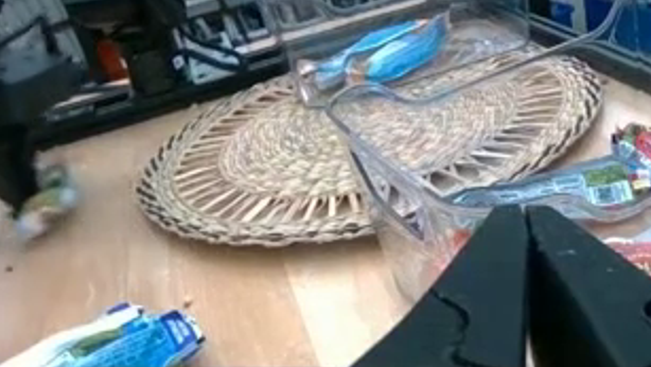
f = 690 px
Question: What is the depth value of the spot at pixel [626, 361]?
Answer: It's roughly 59 millimetres from the lens.

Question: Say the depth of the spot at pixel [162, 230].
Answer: 523 millimetres.

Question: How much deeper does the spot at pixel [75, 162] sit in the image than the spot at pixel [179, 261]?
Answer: It's 218 millimetres deeper.

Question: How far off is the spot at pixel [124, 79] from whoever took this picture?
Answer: Approximately 816 millimetres.

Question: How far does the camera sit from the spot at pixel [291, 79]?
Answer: Depth: 725 millimetres.

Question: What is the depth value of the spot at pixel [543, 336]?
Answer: 88 millimetres.

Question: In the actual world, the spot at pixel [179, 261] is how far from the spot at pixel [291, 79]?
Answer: About 300 millimetres, straight-line.

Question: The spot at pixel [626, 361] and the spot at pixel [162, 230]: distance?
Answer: The distance is about 484 millimetres.

